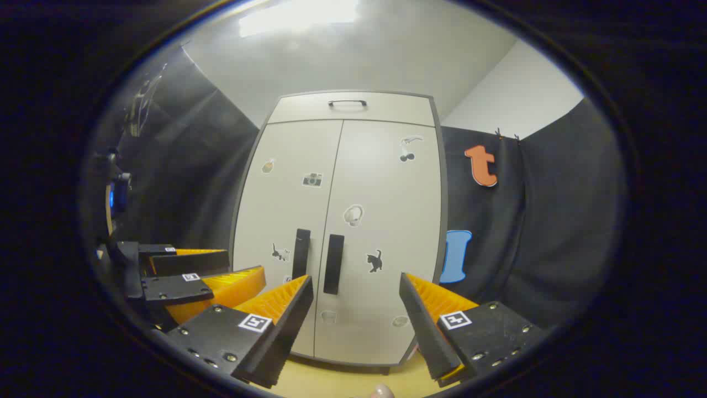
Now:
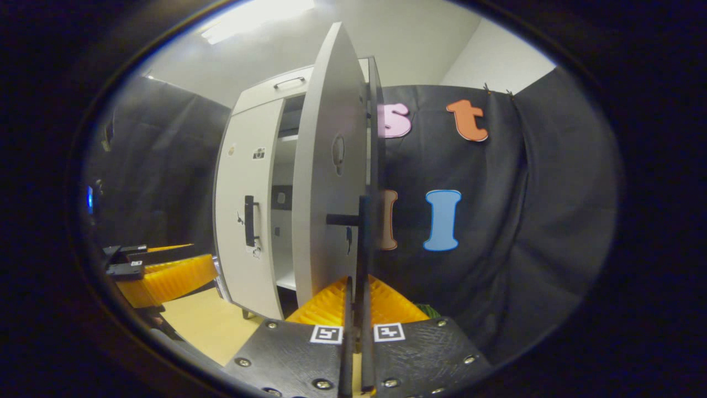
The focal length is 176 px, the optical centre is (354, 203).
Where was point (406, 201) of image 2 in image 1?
hidden
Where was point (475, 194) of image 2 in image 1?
[482, 234]
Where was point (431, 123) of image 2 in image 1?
[451, 167]
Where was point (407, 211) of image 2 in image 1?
hidden
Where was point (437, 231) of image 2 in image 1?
[449, 266]
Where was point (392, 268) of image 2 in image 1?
hidden
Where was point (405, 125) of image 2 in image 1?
hidden
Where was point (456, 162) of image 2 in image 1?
[468, 204]
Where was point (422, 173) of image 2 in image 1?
hidden
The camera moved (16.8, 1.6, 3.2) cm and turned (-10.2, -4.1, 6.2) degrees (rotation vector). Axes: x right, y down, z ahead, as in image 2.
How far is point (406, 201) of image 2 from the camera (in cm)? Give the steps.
In image 1: hidden, so can't triangulate
Estimated depth: about 73.2 cm
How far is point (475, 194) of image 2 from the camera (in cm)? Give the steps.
In image 1: (482, 234)
Lens distortion: too large to triangulate
Estimated depth: about 63.4 cm
